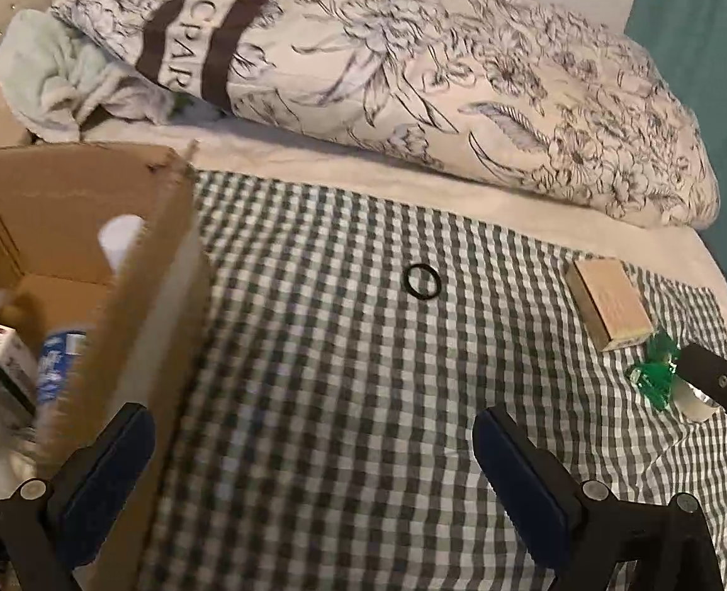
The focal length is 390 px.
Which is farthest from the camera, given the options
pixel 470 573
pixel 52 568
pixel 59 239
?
pixel 59 239

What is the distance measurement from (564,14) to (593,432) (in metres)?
0.739

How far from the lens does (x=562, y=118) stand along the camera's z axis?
17.20 inches

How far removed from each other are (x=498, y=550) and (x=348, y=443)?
0.138m

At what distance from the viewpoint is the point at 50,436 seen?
8.9 cm

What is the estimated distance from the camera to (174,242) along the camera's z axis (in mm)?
190

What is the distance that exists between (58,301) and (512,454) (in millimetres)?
362

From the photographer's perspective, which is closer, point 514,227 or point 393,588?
point 393,588

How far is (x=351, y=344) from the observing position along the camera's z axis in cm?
30.7

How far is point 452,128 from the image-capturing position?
1.342ft

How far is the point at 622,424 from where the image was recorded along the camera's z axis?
30.0 centimetres

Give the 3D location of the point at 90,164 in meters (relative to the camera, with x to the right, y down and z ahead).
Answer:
(-0.174, -0.088, 0.196)

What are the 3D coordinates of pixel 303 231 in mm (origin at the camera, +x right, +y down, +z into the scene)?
(-59, -63, 377)

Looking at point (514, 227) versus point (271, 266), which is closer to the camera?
point (271, 266)

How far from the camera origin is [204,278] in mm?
254

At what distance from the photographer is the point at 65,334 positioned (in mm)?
194

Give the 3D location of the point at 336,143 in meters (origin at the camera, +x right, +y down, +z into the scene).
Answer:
(-0.034, -0.209, 0.507)

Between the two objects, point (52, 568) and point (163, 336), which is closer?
point (52, 568)

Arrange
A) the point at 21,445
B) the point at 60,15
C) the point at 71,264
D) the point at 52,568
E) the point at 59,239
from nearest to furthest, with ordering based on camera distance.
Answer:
1. the point at 52,568
2. the point at 21,445
3. the point at 59,239
4. the point at 71,264
5. the point at 60,15

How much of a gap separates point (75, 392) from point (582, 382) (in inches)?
15.14

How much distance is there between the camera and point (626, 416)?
0.304m

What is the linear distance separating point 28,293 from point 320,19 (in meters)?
0.423

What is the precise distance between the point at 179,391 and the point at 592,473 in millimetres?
330
